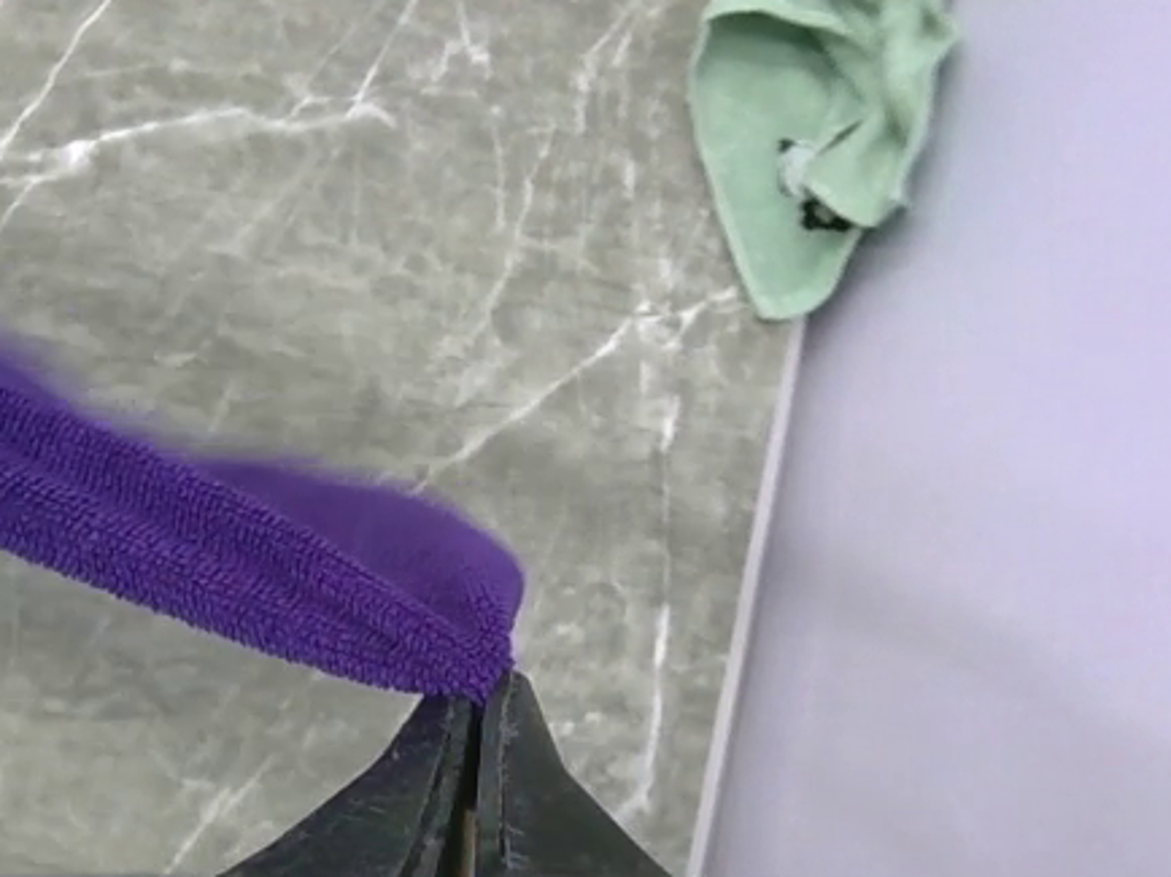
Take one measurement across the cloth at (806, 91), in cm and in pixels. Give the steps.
Real size ≈ 13.2 cm
Opposite edges: (696, 50), (924, 136)
Size in the image = √((924 - 696)² + (136 - 50)²) = 244 px
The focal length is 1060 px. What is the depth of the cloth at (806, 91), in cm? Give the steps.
Depth = focal length × real size / size in the image = 1060 × 13.2 / 244 = 57.3 cm
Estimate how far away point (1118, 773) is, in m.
0.334
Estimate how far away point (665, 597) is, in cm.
53.8
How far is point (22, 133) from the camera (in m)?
0.471
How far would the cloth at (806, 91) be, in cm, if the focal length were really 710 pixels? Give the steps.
Depth = focal length × real size / size in the image = 710 × 13.2 / 244 = 38.4 cm
